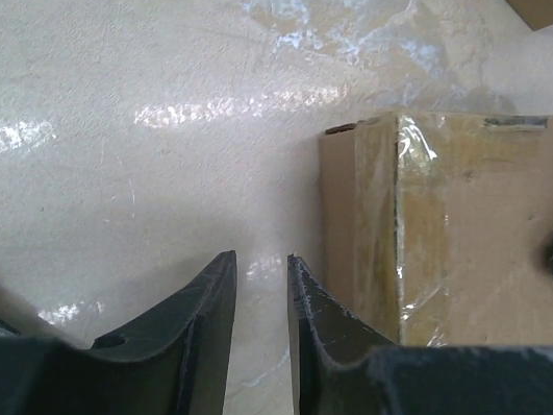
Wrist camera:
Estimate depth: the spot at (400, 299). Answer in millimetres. I'd estimate 136mm.
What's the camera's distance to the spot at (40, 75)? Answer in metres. Around 0.151m.
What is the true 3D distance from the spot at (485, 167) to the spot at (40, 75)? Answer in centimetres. It's about 16.7cm.
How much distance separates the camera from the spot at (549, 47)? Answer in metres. The depth is 0.225m.
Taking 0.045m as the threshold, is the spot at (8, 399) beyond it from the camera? No.
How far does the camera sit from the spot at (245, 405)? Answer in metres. About 0.183m from the camera.
